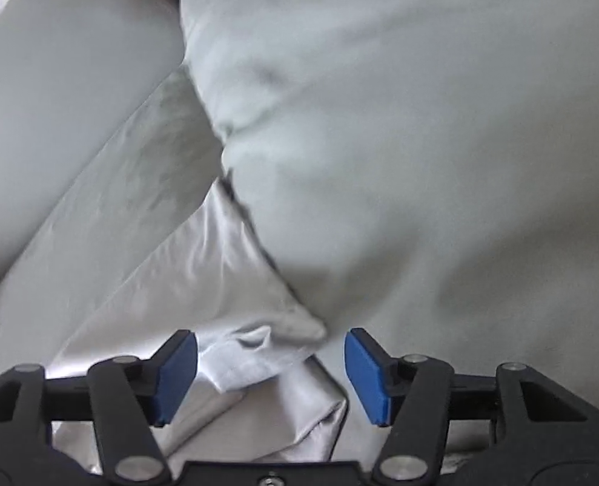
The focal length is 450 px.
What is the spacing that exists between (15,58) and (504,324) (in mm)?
662

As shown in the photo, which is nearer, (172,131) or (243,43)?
(243,43)

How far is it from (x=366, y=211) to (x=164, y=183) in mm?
286

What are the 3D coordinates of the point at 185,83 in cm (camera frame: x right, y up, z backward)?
(-13.2, 18.7, -49.3)

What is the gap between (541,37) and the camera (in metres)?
0.16

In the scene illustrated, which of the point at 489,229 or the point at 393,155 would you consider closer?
the point at 489,229

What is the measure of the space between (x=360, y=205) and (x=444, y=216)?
0.05 meters

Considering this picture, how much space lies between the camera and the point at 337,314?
0.726ft

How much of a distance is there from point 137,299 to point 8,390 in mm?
312

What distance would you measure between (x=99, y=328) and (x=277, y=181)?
244 mm

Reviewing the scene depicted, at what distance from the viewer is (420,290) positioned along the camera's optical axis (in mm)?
182

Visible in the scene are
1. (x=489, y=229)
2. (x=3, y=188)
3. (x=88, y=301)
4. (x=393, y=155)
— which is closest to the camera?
(x=489, y=229)

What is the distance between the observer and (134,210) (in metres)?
0.45

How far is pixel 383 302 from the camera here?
0.646 ft

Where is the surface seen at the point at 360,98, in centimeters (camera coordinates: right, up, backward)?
(3.2, 7.5, -22.5)

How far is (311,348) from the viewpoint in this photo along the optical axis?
233 millimetres

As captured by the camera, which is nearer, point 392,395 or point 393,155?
point 392,395

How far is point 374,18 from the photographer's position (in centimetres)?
22.7

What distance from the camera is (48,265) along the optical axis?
541 mm

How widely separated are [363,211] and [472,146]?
64 mm

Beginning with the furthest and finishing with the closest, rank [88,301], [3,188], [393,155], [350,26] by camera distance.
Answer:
[3,188] → [88,301] → [350,26] → [393,155]

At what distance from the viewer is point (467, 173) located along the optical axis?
0.564ft

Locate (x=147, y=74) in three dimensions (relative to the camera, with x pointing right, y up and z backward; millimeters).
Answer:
(-198, 222, -540)
